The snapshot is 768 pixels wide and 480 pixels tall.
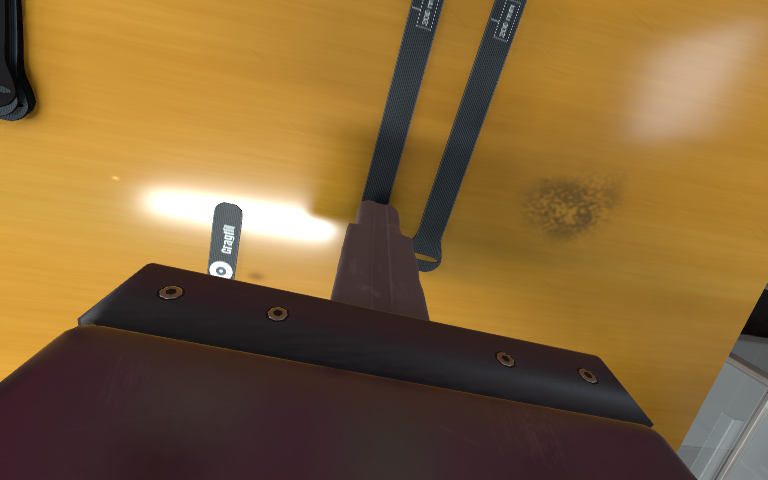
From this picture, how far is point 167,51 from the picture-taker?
0.549 feet

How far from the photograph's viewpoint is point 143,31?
164mm

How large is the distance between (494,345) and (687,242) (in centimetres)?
22.4

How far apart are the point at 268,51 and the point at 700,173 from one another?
26.4 centimetres

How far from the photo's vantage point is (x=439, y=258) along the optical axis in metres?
0.21

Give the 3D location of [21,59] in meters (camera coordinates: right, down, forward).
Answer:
(-0.180, -0.090, 0.163)

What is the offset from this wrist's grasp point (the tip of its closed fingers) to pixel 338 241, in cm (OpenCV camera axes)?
(-2.3, 1.1, 1.6)

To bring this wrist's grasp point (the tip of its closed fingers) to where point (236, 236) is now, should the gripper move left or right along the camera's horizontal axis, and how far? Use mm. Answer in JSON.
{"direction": "left", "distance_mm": 83}

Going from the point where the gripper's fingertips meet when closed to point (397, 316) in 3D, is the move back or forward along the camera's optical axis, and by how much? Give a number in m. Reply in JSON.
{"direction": "back", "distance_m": 0.109}

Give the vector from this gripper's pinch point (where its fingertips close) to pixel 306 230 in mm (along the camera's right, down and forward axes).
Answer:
(-42, 4, 13)

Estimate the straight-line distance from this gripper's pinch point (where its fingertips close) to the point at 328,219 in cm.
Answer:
3.1

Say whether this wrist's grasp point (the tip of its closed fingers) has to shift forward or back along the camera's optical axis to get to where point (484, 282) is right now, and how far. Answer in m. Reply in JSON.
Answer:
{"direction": "forward", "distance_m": 0.030}

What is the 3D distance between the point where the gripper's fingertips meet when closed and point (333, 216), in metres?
0.03

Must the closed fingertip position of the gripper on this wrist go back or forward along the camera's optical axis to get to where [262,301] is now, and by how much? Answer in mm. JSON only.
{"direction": "back", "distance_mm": 117}

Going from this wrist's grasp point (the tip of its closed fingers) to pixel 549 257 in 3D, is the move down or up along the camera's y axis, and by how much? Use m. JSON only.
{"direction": "down", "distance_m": 0.021}

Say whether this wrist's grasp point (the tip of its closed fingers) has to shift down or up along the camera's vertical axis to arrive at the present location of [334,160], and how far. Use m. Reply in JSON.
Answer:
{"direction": "up", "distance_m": 0.036}

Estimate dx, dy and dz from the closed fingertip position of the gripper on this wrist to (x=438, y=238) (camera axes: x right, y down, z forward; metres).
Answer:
(0.039, 0.009, 0.018)

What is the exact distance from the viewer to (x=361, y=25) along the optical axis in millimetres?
169

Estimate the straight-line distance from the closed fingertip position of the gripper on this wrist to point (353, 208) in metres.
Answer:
0.02

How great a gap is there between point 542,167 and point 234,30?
0.18 m
